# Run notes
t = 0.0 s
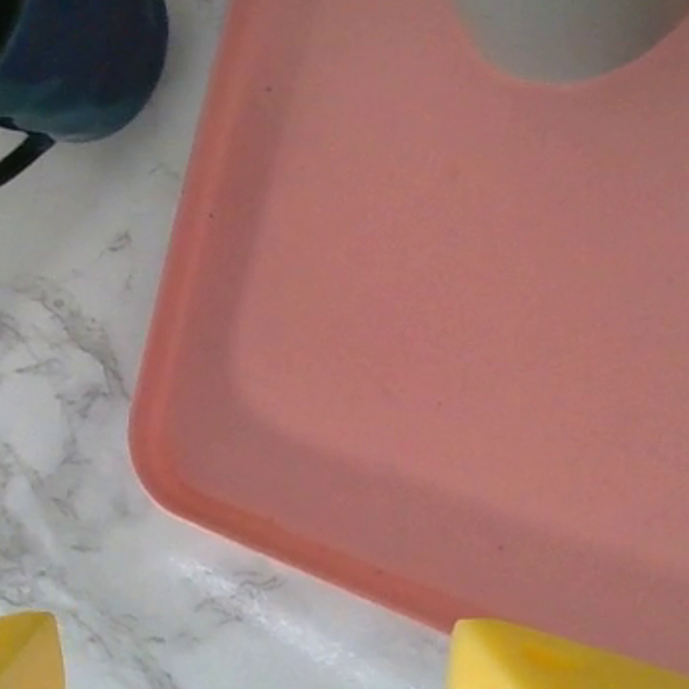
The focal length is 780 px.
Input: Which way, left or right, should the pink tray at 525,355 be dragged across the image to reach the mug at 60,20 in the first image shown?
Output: left
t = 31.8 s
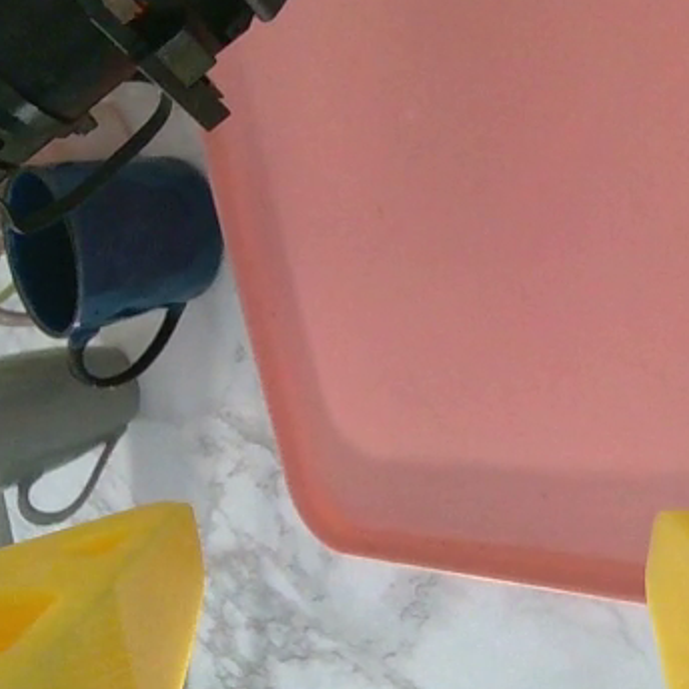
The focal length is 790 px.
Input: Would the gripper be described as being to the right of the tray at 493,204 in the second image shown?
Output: no
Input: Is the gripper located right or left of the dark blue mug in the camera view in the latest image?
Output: right
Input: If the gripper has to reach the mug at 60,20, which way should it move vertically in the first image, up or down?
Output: up
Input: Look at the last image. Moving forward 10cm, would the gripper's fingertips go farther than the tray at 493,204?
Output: no
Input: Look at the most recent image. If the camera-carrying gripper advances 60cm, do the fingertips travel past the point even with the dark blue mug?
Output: yes
